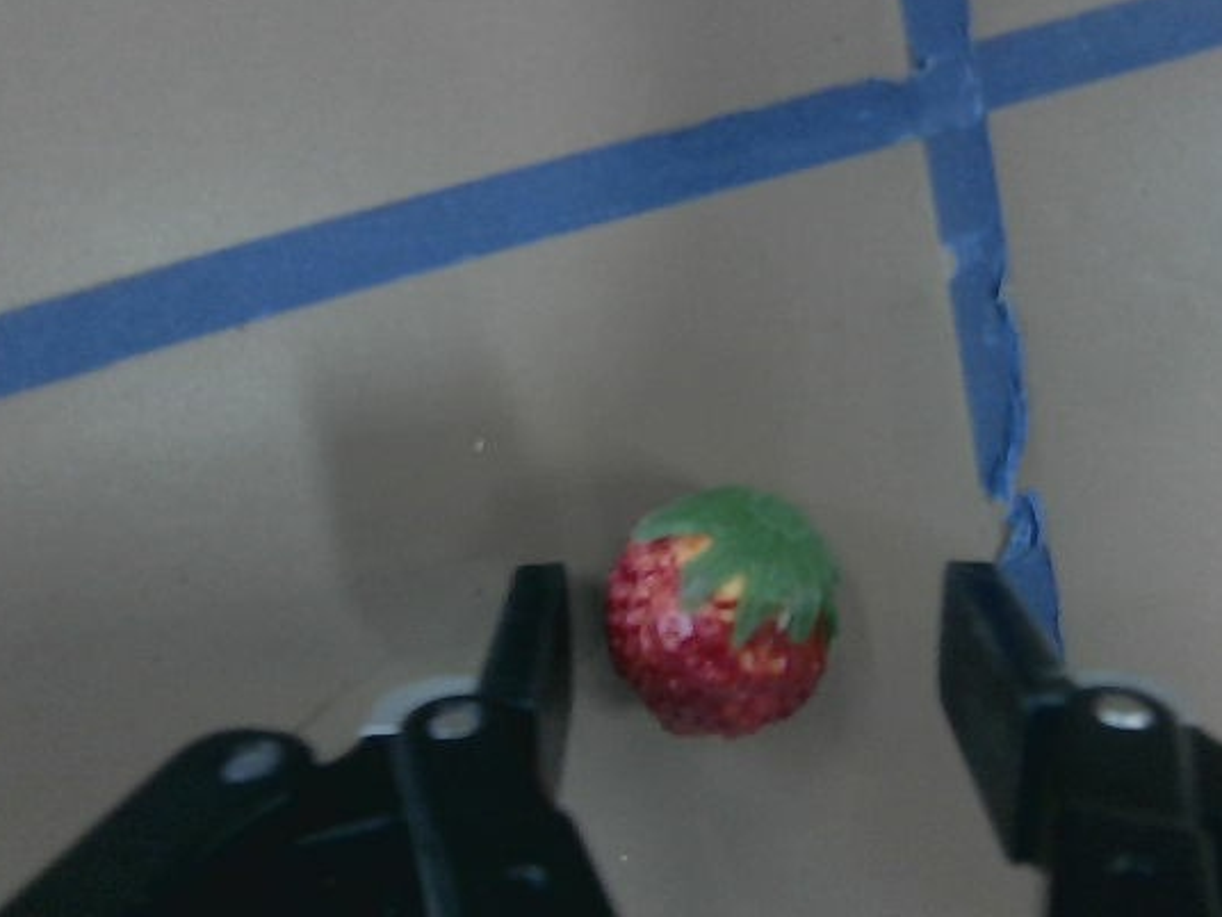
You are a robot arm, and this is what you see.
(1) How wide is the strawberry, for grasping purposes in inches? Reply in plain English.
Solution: I'd estimate 1.2 inches.
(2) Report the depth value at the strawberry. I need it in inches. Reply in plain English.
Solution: 5.2 inches from the camera.
